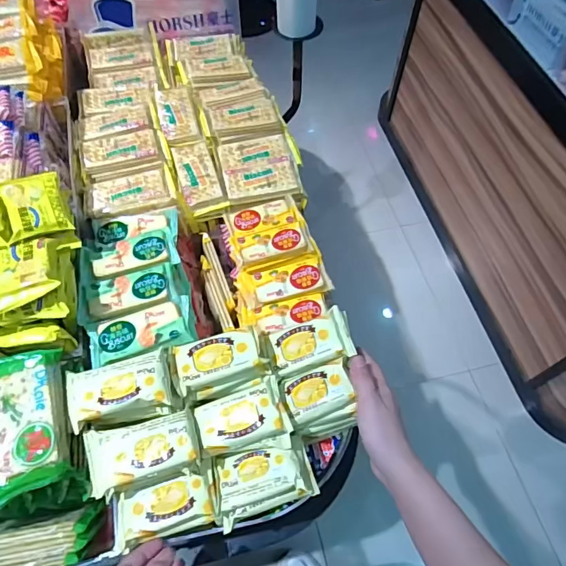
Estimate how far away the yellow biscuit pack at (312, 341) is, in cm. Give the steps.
Opposite edges: (273, 353), (349, 329)
Real span ~ 9.0 cm
Span in pixels = sqrt((349 - 273)**2 + (353 - 329)**2) = 80 px
Focal length ~ 450 px
Depth = focal length * real span / span in pixels = 450 * 9.0 / 80 = 50.6 cm
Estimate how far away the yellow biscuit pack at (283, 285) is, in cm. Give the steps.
Opposite edges: (237, 292), (326, 270)
Real span ~ 11.9 cm
Span in pixels = sqrt((326 - 237)**2 + (292 - 270)**2) = 92 px
Depth = focal length * real span / span in pixels = 450 * 11.9 / 92 = 58.2 cm
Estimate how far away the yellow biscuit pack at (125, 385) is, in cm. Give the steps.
Opposite edges: (66, 405), (170, 379)
Real span ~ 10.5 cm
Span in pixels = sqrt((170 - 66)**2 + (405 - 379)**2) = 107 px
Depth = focal length * real span / span in pixels = 450 * 10.5 / 107 = 44.2 cm
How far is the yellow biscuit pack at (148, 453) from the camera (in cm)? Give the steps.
Opposite edges: (87, 465), (198, 441)
Real span ~ 10.9 cm
Span in pixels = sqrt((198 - 87)**2 + (465 - 441)**2) = 114 px
Depth = focal length * real span / span in pixels = 450 * 10.9 / 114 = 43.0 cm
